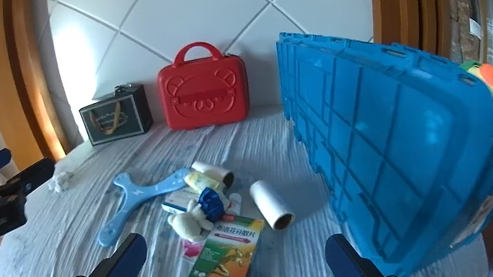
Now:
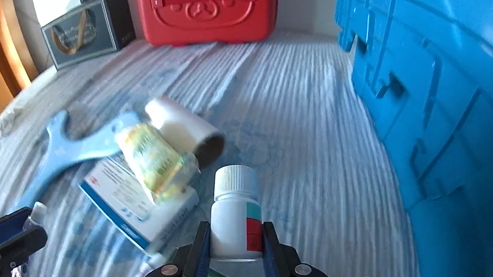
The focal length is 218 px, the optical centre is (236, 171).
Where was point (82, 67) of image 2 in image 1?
[119, 144]
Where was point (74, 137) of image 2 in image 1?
[142, 185]
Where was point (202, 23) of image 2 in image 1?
[205, 113]
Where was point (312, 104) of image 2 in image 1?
[275, 153]
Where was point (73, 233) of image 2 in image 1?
[161, 226]
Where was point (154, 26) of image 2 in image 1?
[174, 117]
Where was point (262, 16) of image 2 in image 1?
[240, 105]
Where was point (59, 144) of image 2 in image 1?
[135, 188]
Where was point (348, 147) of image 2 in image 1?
[294, 169]
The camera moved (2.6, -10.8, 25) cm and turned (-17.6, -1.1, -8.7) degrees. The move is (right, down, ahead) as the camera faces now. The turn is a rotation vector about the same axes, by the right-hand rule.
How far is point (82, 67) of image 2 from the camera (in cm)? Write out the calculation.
Match in image 1: (119, 144)
Lens distortion: too large to triangulate
Depth by eye: about 44.6 cm
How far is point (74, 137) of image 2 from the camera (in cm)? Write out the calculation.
Match in image 1: (142, 185)
Lens distortion: too large to triangulate
Depth by eye: about 27.0 cm
